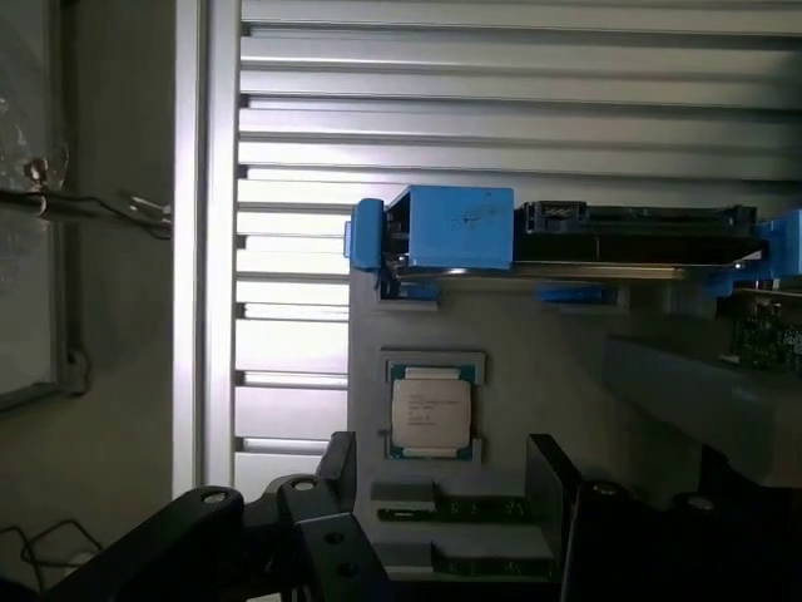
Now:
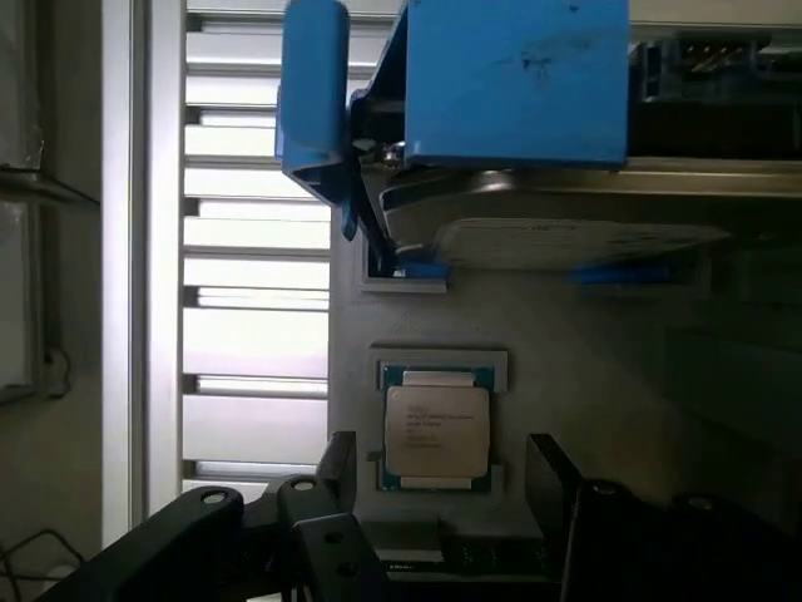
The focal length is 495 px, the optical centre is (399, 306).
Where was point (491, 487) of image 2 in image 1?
[472, 455]
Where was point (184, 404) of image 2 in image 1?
[236, 394]
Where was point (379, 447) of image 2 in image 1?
[387, 425]
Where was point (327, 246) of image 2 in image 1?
[347, 272]
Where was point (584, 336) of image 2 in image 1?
[544, 341]
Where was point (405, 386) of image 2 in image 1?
[407, 379]
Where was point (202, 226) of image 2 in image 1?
[250, 257]
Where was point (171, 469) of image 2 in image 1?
[225, 445]
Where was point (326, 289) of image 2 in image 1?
[346, 304]
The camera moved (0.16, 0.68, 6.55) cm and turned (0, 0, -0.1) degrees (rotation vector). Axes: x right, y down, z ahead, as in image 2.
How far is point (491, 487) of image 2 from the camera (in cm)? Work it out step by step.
Same point in image 1: (472, 455)
Lens distortion: small
With the camera's turn undone = (472, 455) rotated by (0, 0, 0.1) degrees = (472, 455)
Parallax in y = 455 − 487 = -32 px
Pixels from centre = 455 − 306 = 149 px
Depth = (focal length × move down − pixels from centre × move ahead) / parallax = (495 × 0.68 − 149 × 6.55) / (-32) = (336.6 − 975.95) / (-32) = -639.35 / (-32) = 20.0 cm
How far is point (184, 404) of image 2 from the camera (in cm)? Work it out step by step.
Same point in image 1: (236, 394)
Lens distortion: small
With the camera's turn undone = (236, 394) rotated by (0, 0, 0.1) degrees = (236, 394)
Parallax in x = 236 − 184 = 52 px
Pixels from centre = 236 − 399 = -163 px
Depth = (focal length × move right − pixels from centre × move ahead) / parallax = (495 × 0.16 − (-163) × 6.55) / 52 = (79.2 − (-1067.65)) / 52 = 1146.85 / 52 = 22.1 cm
